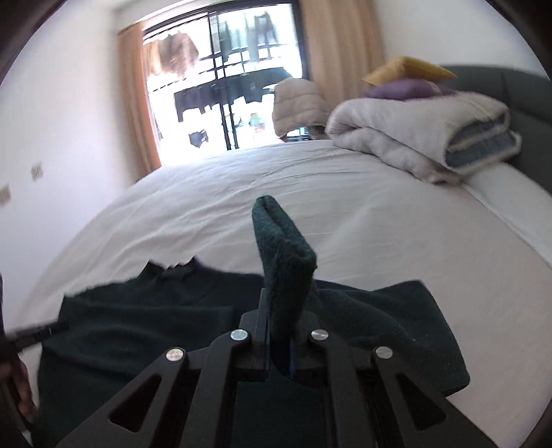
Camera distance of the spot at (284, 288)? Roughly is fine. 7 centimeters.
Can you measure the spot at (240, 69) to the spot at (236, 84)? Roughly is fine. 25 centimeters.
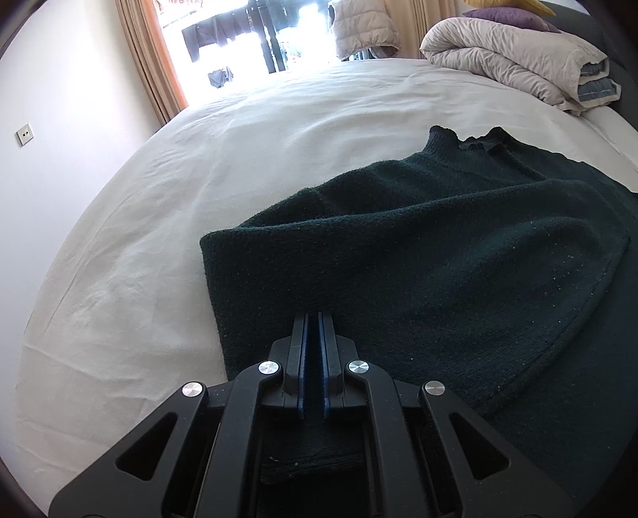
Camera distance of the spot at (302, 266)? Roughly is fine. 13 centimeters.
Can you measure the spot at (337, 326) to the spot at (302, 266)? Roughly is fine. 3 centimeters.
